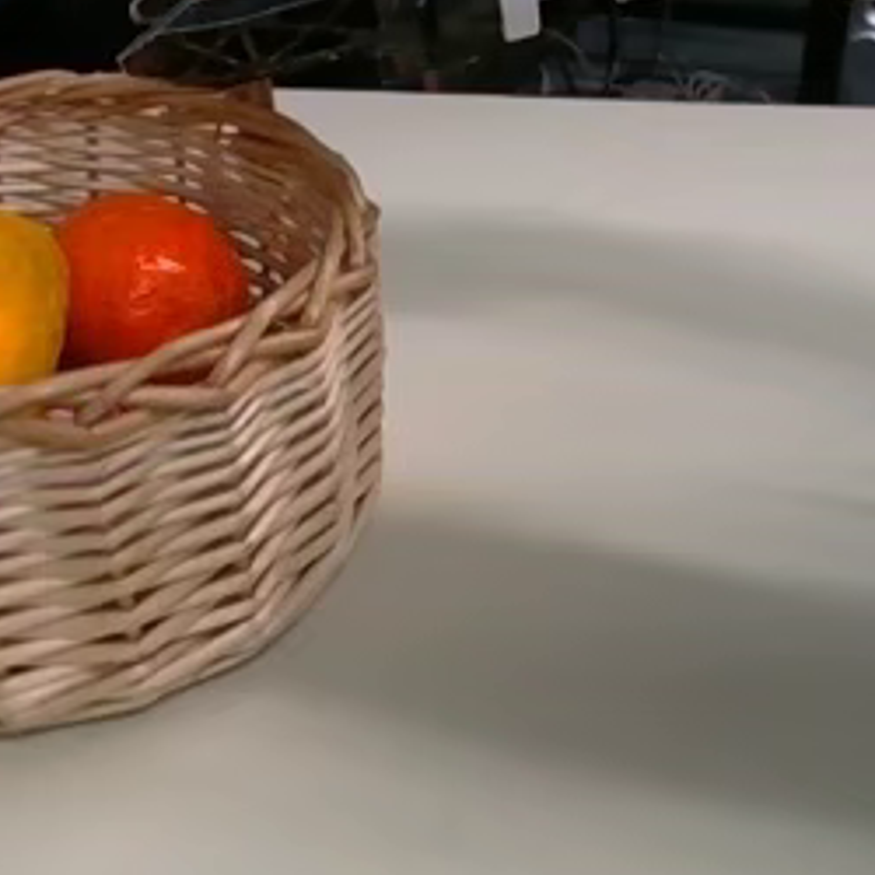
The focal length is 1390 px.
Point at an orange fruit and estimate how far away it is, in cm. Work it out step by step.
Location: (159, 271)
Edges: (72, 285), (238, 259)
Apparent span = sqrt((238 - 72)^2 + (285 - 259)^2) = 168 px
True span: about 5.0 cm
Distance = focal length * true span / apparent span = 1390 * 5.0 / 168 = 41.4 cm
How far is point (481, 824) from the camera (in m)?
0.320
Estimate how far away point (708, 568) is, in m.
0.386
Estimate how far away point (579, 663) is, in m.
0.360
